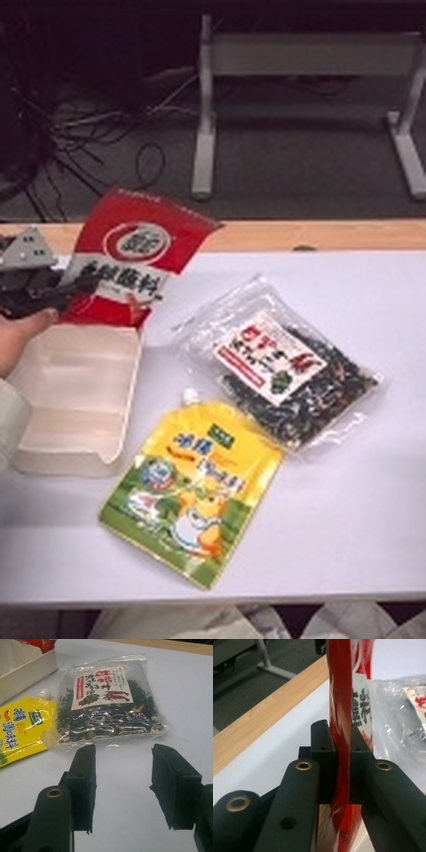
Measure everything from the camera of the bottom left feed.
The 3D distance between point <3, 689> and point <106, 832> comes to 13.3in.
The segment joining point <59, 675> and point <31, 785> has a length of 11.0in.
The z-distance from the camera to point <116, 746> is 11.2in.
